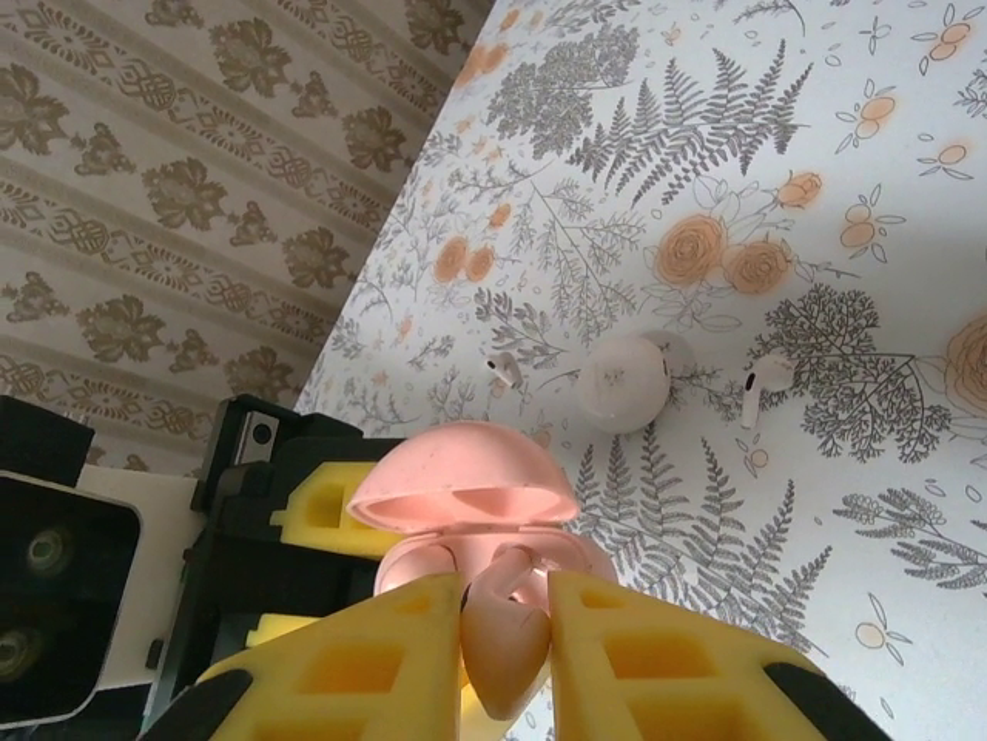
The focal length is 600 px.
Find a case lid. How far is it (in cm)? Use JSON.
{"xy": [457, 474], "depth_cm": 10.6}
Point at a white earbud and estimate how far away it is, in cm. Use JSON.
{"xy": [773, 374], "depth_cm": 24.8}
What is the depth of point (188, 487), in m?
0.17
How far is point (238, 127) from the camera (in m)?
0.57
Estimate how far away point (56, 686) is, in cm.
11.4
